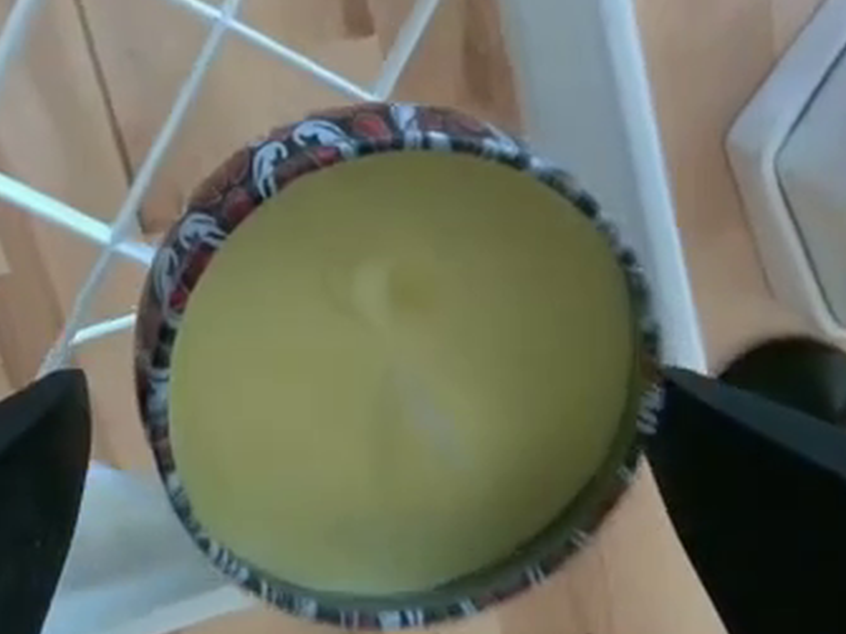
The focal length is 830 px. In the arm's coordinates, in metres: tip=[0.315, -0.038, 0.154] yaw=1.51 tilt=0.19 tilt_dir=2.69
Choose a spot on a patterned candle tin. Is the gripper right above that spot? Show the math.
Patterned candle tin: at (395, 370)
Where the gripper would land: (389, 417)
Error right in the picture ≈ 0.001 m
Error up in the picture ≈ 0.008 m
Picture right, in the arm's axes = (cos(yaw), sin(yaw)) = (cos(1.51), sin(1.51)) = (0.061, 0.998)
Picture up, in the arm's axes = (-sin(yaw), cos(yaw)) = (-0.998, 0.061)
Move = error right · picture right + error up · picture up = 0.001 · (0.061, 0.998) + 0.008 · (-0.998, 0.061) = (-0.008, 0.001) m
Target = tip + move = (0.315, -0.038) + (-0.008, 0.001) = (0.307, -0.037) m
Length of the move = √((-0.008)² + 0.001²) = 0.008 m
Lined up (within 0.02 m)? 0.008 < 0.02, so yes
